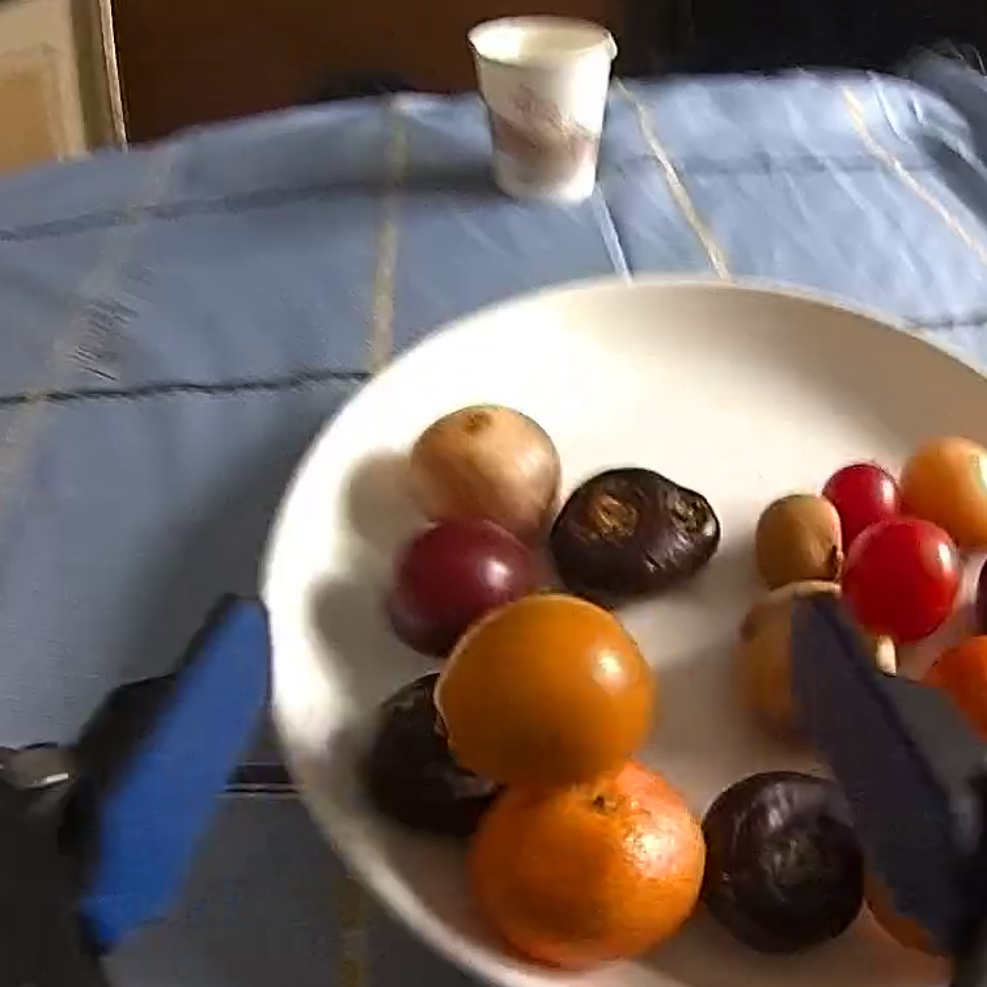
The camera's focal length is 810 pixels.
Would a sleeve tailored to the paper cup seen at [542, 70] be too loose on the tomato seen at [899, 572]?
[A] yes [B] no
A

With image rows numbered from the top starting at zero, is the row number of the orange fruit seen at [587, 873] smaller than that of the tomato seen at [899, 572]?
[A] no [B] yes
A

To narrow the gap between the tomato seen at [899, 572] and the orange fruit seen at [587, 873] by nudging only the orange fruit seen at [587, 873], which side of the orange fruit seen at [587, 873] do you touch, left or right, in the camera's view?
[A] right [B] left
B

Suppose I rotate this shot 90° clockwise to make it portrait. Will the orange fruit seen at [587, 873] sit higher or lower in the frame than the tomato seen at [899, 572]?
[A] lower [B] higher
B

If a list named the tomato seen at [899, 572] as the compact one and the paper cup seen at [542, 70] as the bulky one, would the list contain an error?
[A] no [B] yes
A

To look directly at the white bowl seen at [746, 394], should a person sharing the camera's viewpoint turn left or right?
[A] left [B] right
B

